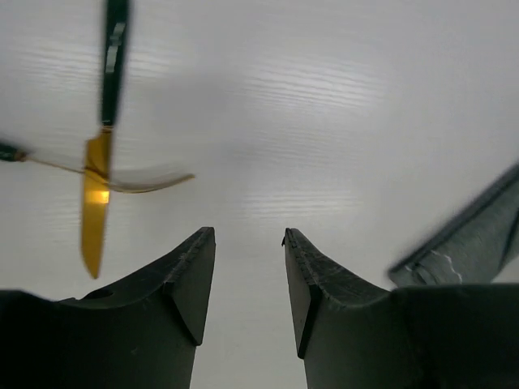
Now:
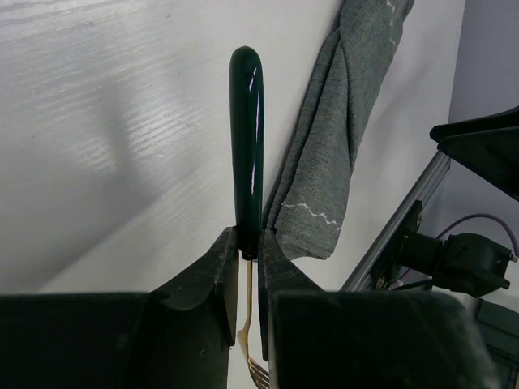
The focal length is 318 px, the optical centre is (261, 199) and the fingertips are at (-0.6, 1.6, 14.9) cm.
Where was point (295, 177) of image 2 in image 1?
[451, 238]
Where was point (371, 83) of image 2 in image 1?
out of view
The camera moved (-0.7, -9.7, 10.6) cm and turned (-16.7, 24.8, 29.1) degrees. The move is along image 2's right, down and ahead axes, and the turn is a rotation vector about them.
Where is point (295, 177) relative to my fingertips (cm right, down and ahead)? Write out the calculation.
Same point in image 1: (451, 238)
Lens distortion: small
Corrected for the turn = (451, 238) rotated by (16.7, -24.8, -29.1) degrees = (276, 92)
Parallax in y = 92 - 177 = -85 px
Pixels from centre = 92 - 199 = -107 px
Depth = (focal length * move down - pixels from centre * move ahead) / parallax = (318 * (-9.7) - (-107) * 10.6) / (-85) = (-3084.6 - (-1134.2)) / (-85) = -1950.4 / (-85) = 22.9 cm
Right of the camera = (x - centre x) * depth / focal length = (295 - 261) * 22.9 / 318 = 2.4 cm
Down from the camera = (y - centre y) * depth / focal length = (177 - 199) * 22.9 / 318 = -1.6 cm
From the fingertips = (right, down, depth) - fingertips = (2.4, -1.6, 22.9) - (-0.6, 1.6, 14.9) = (3.0, -3.2, 8.0) cm
If I closed now, would that point be between the fingertips? no
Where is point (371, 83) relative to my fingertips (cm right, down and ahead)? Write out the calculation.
Same point in image 1: out of view, so can't triangulate
Estimated depth: about 26.6 cm
Right of the camera = (x - centre x) * depth / focal length = (371 - 261) * 26.6 / 318 = 9.2 cm
Down from the camera = (y - centre y) * depth / focal length = (83 - 199) * 26.6 / 318 = -9.7 cm
From the fingertips = (right, down, depth) - fingertips = (9.2, -9.7, 26.6) - (-0.6, 1.6, 14.9) = (9.8, -11.3, 11.7) cm
If I closed now, would that point be between the fingertips? no
